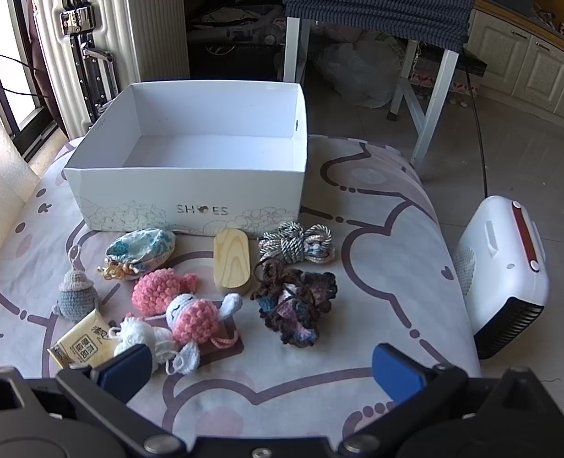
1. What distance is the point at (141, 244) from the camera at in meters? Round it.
0.40
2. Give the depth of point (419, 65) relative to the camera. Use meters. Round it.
1.12
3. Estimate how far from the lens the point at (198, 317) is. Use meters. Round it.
0.32
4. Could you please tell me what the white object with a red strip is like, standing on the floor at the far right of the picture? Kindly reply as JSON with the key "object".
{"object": "white plastic appliance with a black grille"}
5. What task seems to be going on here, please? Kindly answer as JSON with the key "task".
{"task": "picking up small items from the covered surface, probably to put them in the empty white box"}
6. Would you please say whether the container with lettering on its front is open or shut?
Open at the top
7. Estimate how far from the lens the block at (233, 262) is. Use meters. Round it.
0.40
